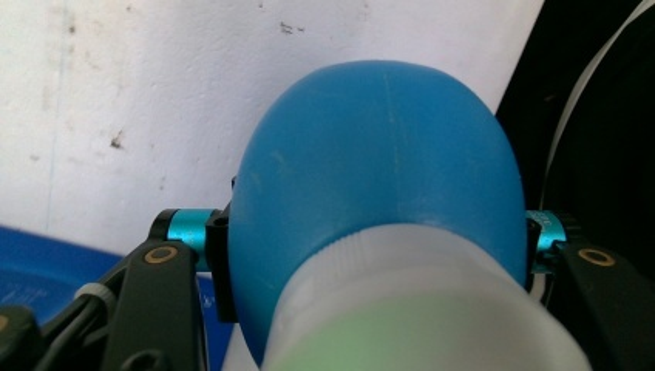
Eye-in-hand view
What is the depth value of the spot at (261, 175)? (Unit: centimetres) 8.6 cm
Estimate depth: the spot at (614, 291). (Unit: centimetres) 7.2 cm
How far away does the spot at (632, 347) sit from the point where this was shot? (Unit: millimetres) 59 mm
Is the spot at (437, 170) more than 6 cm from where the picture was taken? yes
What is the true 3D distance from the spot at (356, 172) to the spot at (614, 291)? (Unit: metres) 0.061 m
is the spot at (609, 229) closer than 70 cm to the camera yes
